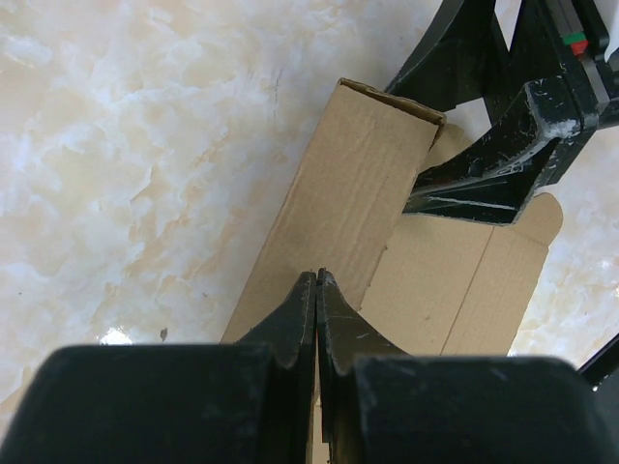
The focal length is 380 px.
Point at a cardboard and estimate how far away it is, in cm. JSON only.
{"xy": [366, 152], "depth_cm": 16.5}
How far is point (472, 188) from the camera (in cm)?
19.4
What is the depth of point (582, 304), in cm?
29.7
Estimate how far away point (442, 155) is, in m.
0.26
